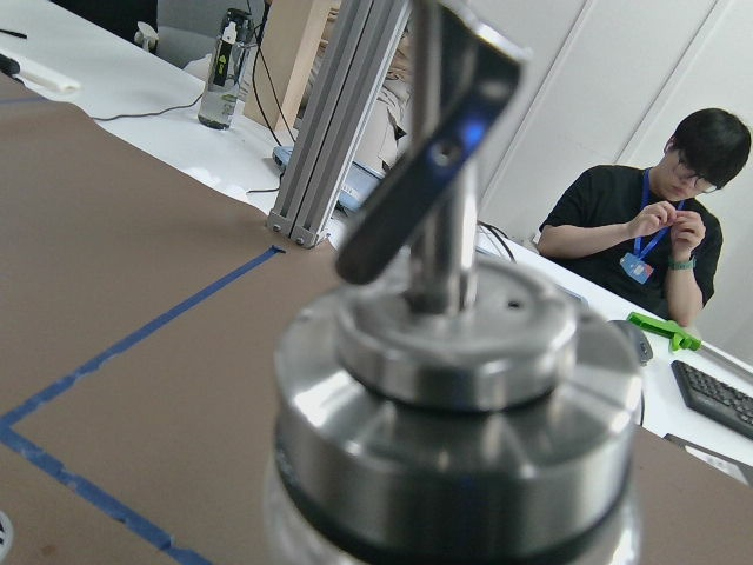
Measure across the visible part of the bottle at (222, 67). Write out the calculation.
Physical size ≈ 6.1 cm
Edge pixels: (211, 65), (242, 72)
Size in pixels = sqrt((242 - 211)^2 + (72 - 65)^2) = 32 px
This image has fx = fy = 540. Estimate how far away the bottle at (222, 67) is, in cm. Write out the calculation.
Depth = focal length * physical size / size in pixels = 540 * 6.1 / 32 = 102.9 cm
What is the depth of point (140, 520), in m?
0.312
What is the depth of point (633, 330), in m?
1.038
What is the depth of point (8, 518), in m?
0.285
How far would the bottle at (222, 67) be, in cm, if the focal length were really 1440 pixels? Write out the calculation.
Depth = focal length * physical size / size in pixels = 1440 * 6.1 / 32 = 274.5 cm
